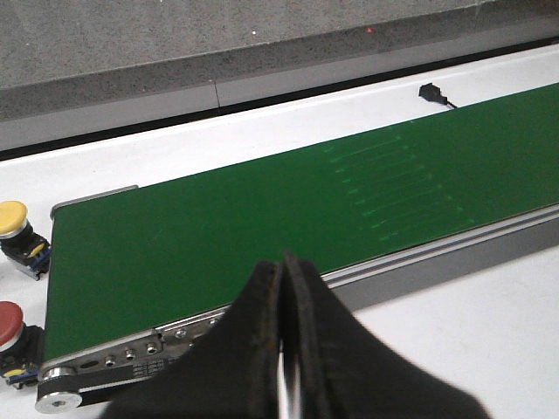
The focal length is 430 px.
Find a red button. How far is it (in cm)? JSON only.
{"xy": [10, 312], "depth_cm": 31.3}
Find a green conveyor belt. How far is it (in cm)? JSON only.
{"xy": [160, 253], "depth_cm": 35.0}
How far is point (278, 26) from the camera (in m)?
0.56
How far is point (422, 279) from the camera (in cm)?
37.9
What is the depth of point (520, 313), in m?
0.37
